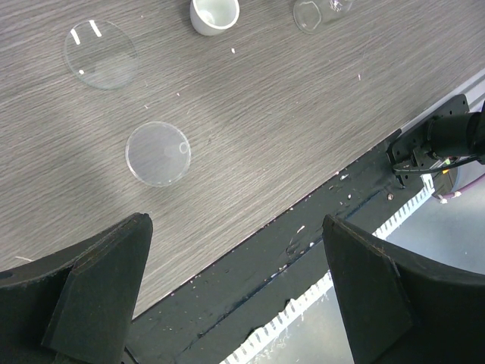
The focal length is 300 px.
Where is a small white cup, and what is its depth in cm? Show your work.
Pixel: (213, 17)
Edge pixels: (190, 17), (237, 17)
Size in the image = 237 - 190 = 47 px
Actual size: about 4.4 cm
Distance from the camera = focal length * actual size / size in the image = 300 * 4.4 / 47 = 28.1 cm
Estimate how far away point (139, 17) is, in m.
0.280
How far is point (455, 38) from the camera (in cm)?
48.8
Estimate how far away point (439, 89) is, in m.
0.476
